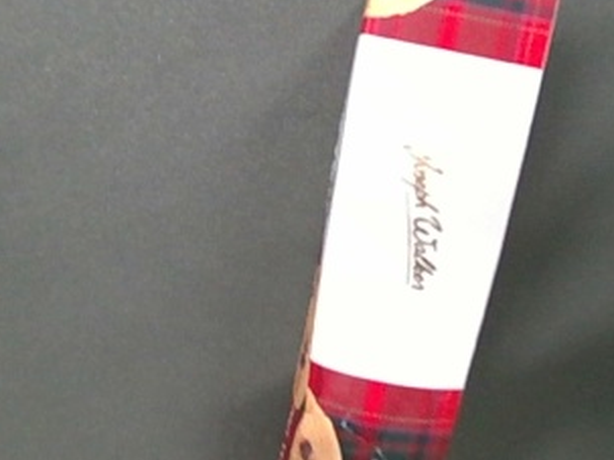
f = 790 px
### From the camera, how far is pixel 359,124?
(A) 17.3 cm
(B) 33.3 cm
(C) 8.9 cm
(A) 17.3 cm

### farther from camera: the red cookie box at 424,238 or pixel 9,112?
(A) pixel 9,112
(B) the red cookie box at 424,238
(A) pixel 9,112

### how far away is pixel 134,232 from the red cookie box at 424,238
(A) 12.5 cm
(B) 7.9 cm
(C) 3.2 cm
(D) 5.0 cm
(A) 12.5 cm

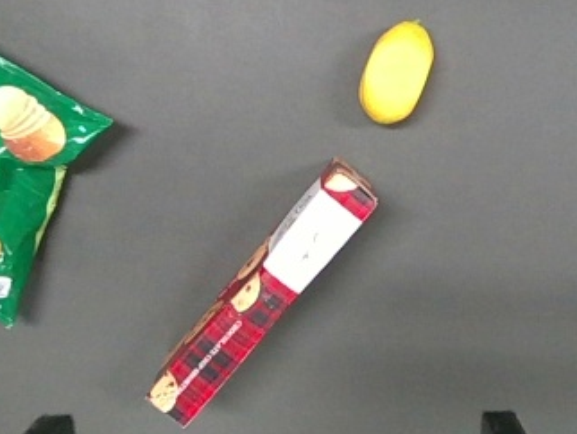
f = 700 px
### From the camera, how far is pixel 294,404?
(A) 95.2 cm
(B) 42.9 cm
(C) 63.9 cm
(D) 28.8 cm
(C) 63.9 cm

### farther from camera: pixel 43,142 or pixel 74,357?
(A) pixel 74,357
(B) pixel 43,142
(A) pixel 74,357

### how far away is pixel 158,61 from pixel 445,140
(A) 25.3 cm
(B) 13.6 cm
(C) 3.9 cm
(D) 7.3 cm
(A) 25.3 cm

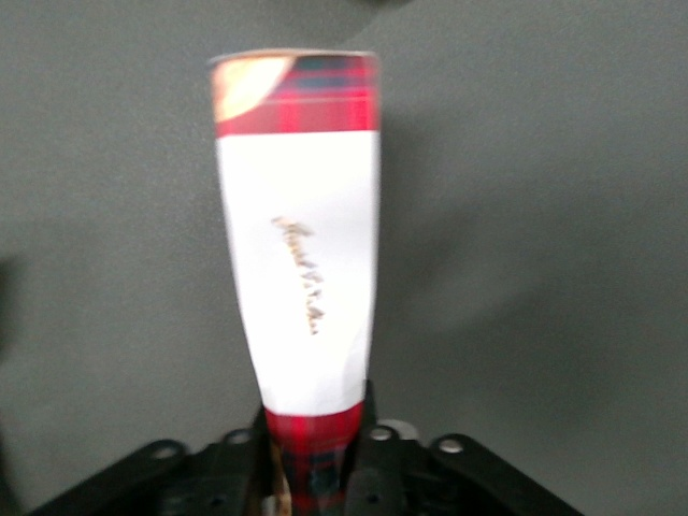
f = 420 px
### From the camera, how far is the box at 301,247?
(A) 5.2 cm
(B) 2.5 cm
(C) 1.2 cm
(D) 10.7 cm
(D) 10.7 cm

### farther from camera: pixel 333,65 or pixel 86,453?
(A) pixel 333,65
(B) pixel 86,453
(B) pixel 86,453

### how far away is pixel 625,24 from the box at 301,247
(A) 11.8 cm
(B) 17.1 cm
(B) 17.1 cm

